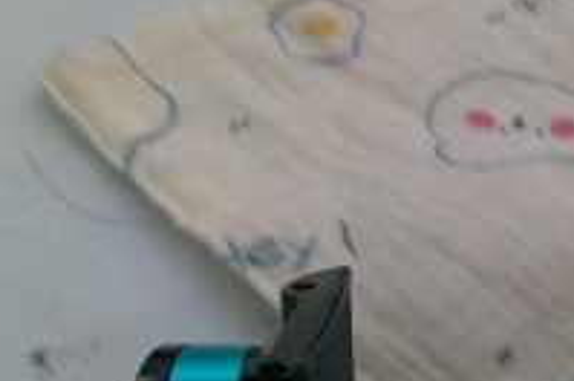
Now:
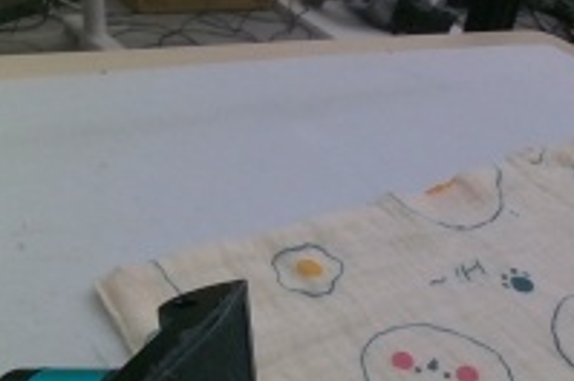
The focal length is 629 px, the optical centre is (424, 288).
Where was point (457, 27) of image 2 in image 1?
out of view
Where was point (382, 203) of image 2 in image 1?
out of view
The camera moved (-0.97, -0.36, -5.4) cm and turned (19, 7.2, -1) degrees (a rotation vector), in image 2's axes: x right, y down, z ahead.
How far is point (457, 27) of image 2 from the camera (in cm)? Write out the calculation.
Same point in image 1: out of view, so can't triangulate
Estimated depth ≈ 232.8 cm
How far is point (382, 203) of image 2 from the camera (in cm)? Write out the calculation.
Same point in image 1: out of view, so can't triangulate
Estimated depth ≈ 29.6 cm
